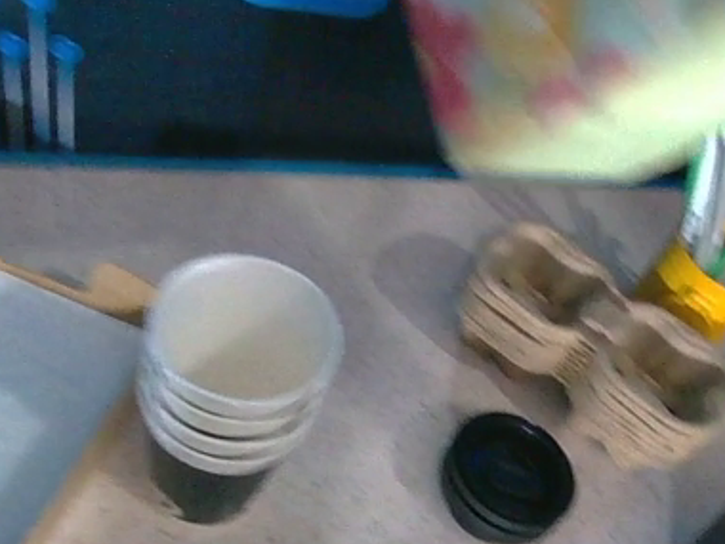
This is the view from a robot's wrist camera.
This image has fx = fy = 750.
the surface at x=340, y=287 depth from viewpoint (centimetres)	61
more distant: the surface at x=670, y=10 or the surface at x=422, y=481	surface at x=422, y=481
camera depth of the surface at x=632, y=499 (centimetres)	54
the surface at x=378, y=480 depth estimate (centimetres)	49
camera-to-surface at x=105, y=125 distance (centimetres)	63
